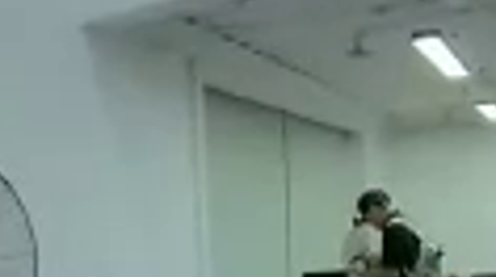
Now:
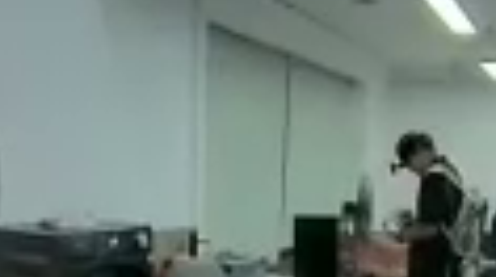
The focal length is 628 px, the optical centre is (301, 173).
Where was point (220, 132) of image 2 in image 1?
[222, 194]
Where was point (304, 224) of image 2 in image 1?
out of view
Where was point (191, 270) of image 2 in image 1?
out of view
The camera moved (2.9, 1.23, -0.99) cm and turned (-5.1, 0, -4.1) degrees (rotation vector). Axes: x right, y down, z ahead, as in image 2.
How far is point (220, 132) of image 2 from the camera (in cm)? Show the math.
In image 1: (222, 194)
Lens distortion: small
Without the rotation = (222, 194) rotated by (5.1, 0, 4.1) degrees = (223, 132)
Parallax in x = 223 - 220 = 3 px, too small to triangulate
Depth by eye ≈ 515.2 cm
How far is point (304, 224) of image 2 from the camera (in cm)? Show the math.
In image 1: out of view, so can't triangulate
Depth by eye ≈ 514.3 cm
